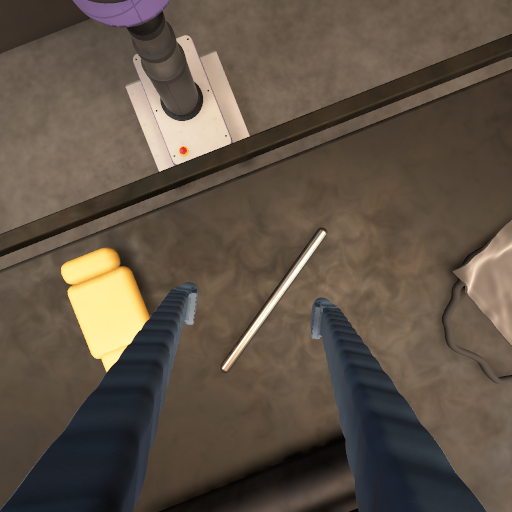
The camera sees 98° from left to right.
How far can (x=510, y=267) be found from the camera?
0.465m

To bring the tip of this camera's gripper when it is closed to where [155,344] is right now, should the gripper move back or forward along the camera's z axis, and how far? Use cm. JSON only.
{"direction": "back", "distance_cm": 17.5}

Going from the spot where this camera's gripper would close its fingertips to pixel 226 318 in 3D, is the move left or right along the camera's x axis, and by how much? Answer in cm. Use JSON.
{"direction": "left", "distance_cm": 6.0}

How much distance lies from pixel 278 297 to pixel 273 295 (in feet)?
0.035

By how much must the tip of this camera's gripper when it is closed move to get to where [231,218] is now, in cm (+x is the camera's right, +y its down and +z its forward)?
(-4.9, -14.8, 17.0)

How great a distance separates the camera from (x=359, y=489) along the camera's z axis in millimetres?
77

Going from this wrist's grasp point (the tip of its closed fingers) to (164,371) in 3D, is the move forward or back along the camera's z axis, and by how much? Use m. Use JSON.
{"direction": "back", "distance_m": 0.187}

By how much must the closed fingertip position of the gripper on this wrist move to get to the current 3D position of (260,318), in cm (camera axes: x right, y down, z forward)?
(1.1, 5.6, 15.0)

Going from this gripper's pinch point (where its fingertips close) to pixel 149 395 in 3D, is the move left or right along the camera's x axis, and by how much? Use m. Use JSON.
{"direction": "left", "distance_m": 0.037}

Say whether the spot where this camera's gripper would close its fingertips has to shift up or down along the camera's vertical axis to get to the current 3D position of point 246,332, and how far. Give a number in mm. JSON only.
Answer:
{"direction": "down", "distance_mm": 85}

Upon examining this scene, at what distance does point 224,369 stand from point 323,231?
1.116 feet

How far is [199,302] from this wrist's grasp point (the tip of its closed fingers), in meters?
0.208

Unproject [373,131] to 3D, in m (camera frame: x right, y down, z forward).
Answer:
(0.247, -0.262, 0.467)

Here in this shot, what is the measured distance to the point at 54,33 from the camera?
4.138ft

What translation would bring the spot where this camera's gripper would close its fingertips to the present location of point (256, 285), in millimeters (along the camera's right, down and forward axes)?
(3, -7, 171)

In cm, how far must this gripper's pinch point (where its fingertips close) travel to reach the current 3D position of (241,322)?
18.7

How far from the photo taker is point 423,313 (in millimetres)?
468

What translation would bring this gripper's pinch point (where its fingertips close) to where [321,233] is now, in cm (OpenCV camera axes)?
(13.3, -11.5, 15.0)

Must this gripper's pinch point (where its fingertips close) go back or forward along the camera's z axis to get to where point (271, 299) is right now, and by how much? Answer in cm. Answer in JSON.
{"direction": "forward", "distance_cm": 15.1}
